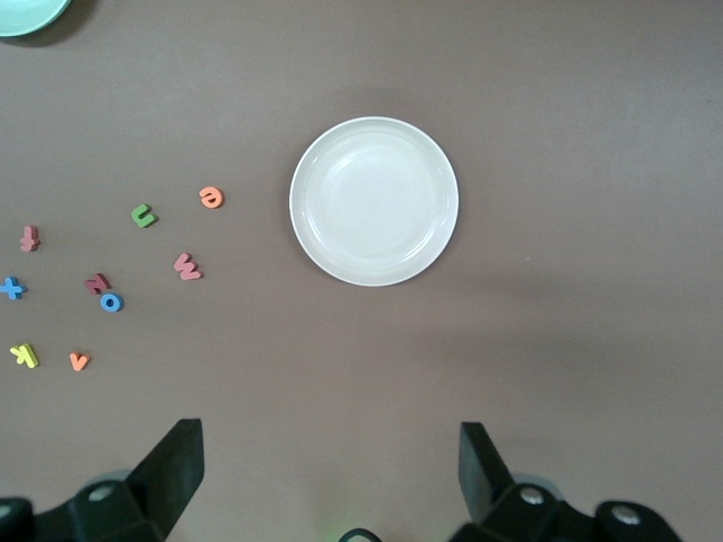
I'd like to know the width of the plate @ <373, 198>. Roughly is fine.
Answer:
20cm
